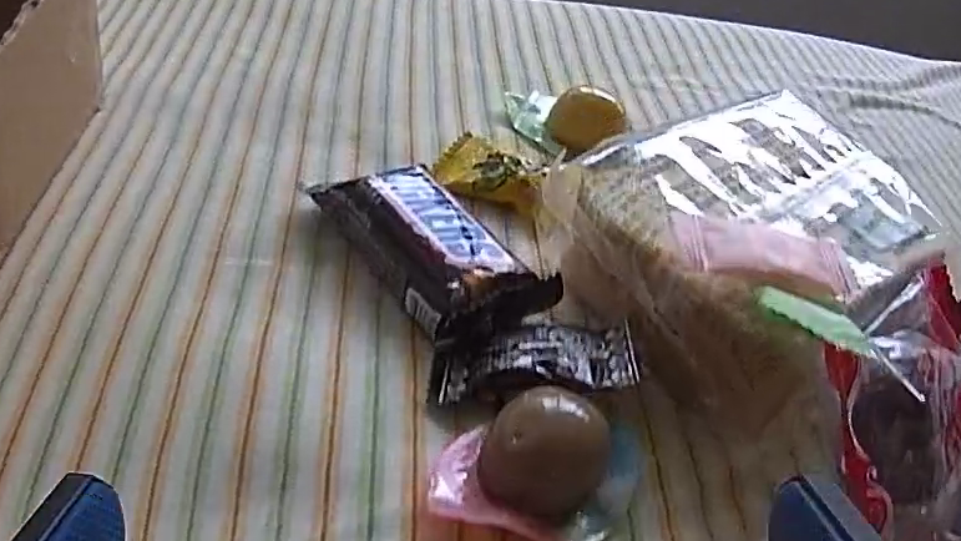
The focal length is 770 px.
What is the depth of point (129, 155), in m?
0.24
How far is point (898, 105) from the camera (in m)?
0.34
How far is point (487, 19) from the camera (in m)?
0.34
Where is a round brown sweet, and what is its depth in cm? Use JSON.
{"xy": [541, 459], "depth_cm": 15.2}
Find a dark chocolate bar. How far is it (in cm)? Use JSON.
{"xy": [424, 244], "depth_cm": 19.4}
